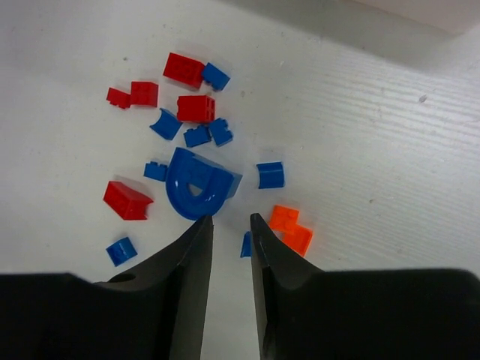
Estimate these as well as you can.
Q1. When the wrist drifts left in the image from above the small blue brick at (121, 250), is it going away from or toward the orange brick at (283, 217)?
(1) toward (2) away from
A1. (2) away from

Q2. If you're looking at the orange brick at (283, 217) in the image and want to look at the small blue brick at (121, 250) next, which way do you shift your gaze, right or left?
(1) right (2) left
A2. (2) left

